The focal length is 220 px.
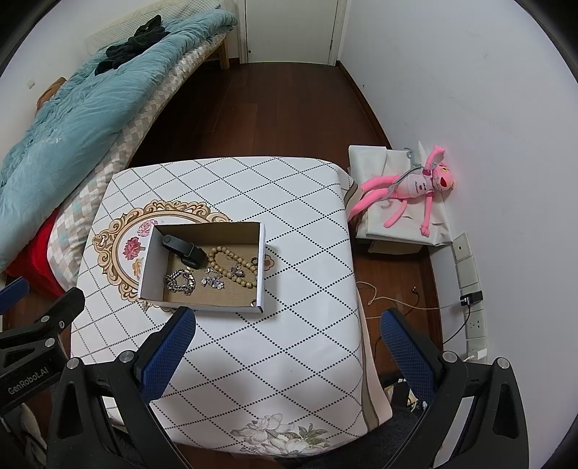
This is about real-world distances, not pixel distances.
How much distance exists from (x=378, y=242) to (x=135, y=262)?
28.12 inches

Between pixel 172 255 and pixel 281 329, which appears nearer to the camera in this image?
pixel 281 329

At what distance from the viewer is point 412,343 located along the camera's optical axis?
75mm

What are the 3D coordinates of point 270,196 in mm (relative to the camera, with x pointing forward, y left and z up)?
(418, 32, 93)

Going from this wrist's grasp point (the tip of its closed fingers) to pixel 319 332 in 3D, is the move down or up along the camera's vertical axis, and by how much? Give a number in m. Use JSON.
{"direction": "down", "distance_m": 0.098}

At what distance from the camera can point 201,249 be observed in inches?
13.38

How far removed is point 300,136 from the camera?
113.0cm

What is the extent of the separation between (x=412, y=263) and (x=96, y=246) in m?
1.069

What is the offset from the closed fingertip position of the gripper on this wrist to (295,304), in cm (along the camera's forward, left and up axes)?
(21.0, -1.1, -5.6)

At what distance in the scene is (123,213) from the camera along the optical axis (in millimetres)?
392

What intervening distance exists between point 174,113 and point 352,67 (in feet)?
4.722

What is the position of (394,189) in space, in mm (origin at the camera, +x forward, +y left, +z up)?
(730, -390, 202)

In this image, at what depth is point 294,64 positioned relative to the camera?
1.621 meters

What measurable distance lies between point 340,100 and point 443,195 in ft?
3.687

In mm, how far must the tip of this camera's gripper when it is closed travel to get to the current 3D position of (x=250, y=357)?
225

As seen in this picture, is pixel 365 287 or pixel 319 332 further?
pixel 365 287

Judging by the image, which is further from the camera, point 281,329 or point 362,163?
point 362,163

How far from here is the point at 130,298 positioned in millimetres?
323

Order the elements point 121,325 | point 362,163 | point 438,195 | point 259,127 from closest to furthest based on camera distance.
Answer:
point 121,325 < point 438,195 < point 362,163 < point 259,127

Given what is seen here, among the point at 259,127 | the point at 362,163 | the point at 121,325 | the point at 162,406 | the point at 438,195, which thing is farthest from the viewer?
the point at 259,127

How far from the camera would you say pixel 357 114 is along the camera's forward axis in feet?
4.171

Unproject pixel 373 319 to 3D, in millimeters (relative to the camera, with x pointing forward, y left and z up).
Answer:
(753, -320, -278)

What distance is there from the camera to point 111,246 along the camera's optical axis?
0.360 m

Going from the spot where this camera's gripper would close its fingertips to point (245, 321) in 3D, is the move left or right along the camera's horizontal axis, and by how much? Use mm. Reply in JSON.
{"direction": "left", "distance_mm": 65}

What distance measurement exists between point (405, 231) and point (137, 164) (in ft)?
4.511

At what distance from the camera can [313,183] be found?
43.5 cm

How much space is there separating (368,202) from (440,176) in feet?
0.901
